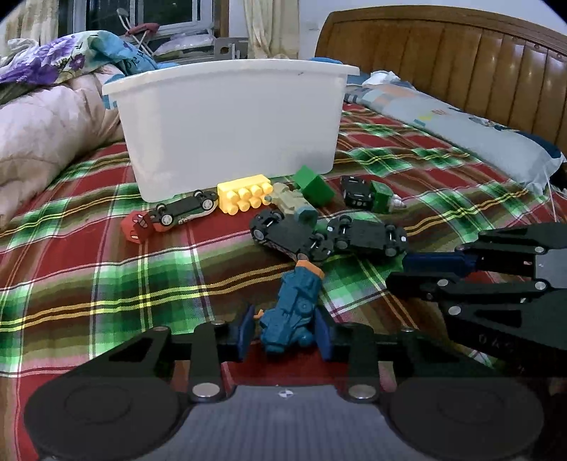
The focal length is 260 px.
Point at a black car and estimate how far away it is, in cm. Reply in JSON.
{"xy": [292, 237], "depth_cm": 19.0}
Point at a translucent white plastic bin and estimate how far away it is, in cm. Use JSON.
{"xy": [201, 125], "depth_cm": 22.5}
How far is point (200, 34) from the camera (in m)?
1.598
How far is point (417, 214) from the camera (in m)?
0.240
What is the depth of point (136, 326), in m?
0.145
